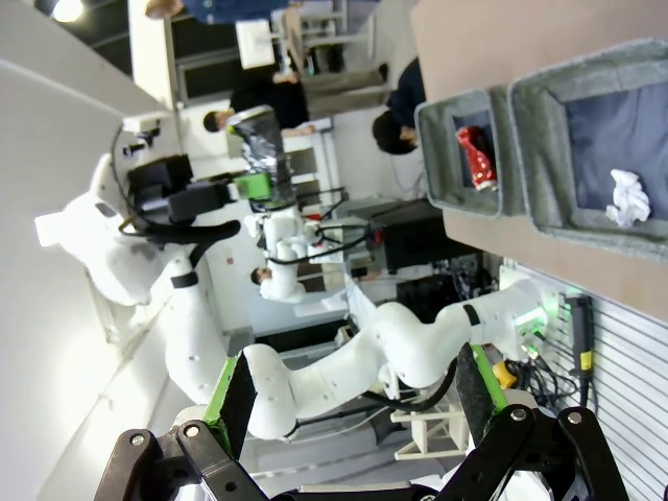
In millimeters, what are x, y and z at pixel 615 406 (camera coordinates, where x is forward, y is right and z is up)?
(584, 581, -300)

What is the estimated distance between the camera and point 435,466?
3483 mm

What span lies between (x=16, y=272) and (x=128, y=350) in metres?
1.35

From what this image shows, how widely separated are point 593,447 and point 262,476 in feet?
14.02

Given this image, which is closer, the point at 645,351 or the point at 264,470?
the point at 645,351

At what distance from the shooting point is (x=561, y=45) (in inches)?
16.31

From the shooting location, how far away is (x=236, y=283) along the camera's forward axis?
19.373 ft

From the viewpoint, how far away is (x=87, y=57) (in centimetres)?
266.9

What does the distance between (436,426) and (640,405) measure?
1988mm

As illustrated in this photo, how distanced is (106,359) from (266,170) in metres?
2.65

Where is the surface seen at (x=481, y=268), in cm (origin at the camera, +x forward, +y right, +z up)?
(253.6, 105.2, -6.4)

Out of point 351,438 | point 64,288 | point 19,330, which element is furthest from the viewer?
point 351,438

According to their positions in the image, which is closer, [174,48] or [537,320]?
[537,320]

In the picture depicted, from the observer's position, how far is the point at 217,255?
19.076 feet

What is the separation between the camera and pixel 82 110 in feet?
8.57

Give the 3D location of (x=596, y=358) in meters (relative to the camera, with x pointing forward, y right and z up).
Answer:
(0.644, 0.554, -0.207)

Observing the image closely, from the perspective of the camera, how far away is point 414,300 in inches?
120.92

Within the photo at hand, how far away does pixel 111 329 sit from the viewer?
2.54m

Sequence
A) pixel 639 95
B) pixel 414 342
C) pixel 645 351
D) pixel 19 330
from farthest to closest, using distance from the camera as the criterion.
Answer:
pixel 19 330, pixel 414 342, pixel 645 351, pixel 639 95

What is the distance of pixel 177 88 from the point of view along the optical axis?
205.59 inches

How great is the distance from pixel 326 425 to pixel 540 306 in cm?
387.5

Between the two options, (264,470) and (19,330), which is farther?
(264,470)

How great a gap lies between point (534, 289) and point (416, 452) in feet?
6.26
